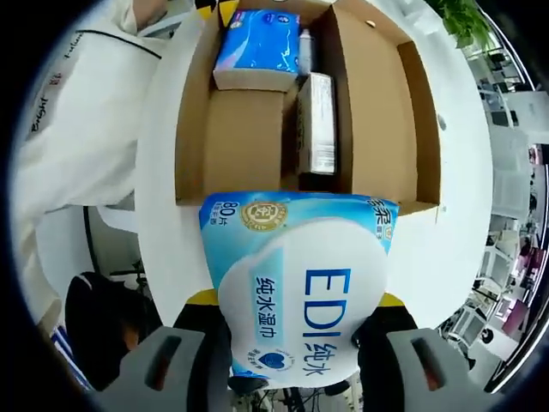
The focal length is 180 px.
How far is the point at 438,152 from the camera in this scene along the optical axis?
18.4cm

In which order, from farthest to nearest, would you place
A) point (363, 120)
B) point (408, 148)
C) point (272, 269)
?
point (408, 148) → point (363, 120) → point (272, 269)

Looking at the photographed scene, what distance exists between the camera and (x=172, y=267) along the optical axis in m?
0.216

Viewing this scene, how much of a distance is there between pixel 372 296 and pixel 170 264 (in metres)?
0.260

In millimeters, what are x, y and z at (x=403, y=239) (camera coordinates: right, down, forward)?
(218, 58, 291)

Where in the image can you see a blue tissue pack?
(255, 47)

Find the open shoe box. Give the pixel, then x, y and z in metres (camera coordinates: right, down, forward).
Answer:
[378, 111], at (0.102, -0.112, 0.165)

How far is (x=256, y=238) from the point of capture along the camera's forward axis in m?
0.071

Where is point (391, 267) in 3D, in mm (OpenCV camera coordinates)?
(197, 111, 294)

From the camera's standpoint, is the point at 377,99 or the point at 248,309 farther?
the point at 377,99

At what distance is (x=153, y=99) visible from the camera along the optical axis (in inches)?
6.89

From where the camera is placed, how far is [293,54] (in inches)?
6.25

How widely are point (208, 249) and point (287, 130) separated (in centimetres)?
19.6

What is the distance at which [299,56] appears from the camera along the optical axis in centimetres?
18.1

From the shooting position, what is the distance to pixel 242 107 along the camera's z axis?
206mm

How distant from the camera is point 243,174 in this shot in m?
0.220

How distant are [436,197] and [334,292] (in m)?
0.237

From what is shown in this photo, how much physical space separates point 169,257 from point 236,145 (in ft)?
0.601

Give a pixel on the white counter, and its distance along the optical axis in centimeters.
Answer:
(164, 223), 20.6 centimeters

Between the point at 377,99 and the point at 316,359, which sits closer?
the point at 316,359
